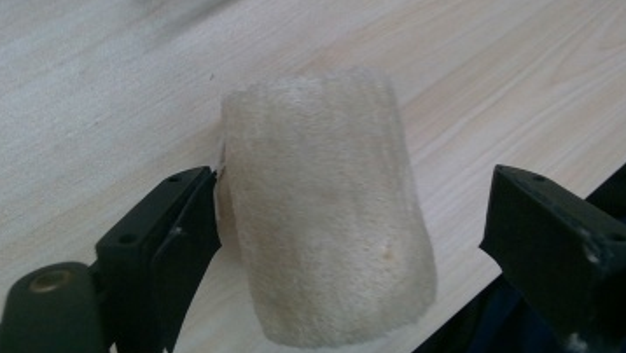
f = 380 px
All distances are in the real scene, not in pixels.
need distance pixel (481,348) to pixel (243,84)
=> About 26.5 centimetres, straight-line.
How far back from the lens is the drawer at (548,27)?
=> I can't find the drawer in this picture.
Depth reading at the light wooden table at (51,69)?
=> The camera is 13.1 centimetres from the light wooden table at (51,69).
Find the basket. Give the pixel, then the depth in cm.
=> I'd need a view that shows the basket, and this one doesn't.
